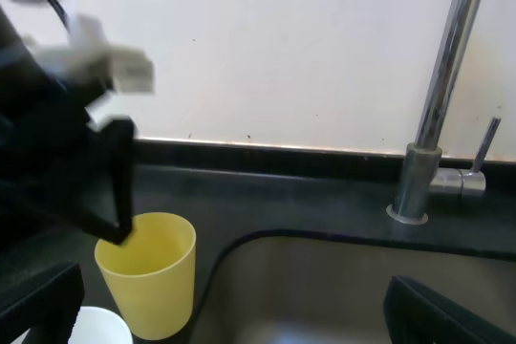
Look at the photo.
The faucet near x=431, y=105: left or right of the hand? right
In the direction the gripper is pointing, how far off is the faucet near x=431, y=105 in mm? roughly 259 mm
